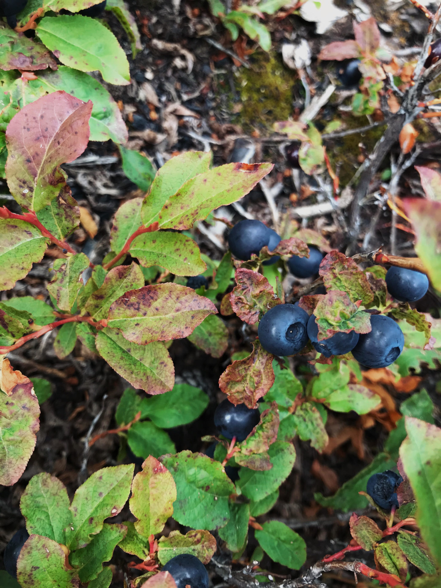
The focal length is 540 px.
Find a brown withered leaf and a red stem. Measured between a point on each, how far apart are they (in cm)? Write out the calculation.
Brown withered leaf: pixel (249, 377), depth ≈ 10.5 cm
Red stem: pixel (129, 243), depth ≈ 11.2 cm
Offset across the image ≈ 3.6 cm
Depth offset = 11.2 - 10.5 = 0.7 cm
Total distance = √(offset across the image² + depth offset²) = √(3.6² + 0.7²) = 3.7 cm
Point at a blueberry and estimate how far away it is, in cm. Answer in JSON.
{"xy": [380, 343], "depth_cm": 10.2}
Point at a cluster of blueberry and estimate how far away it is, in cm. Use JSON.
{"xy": [303, 327], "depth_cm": 10.1}
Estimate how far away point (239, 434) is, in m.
0.120
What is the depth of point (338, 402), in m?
0.138
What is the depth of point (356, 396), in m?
0.139
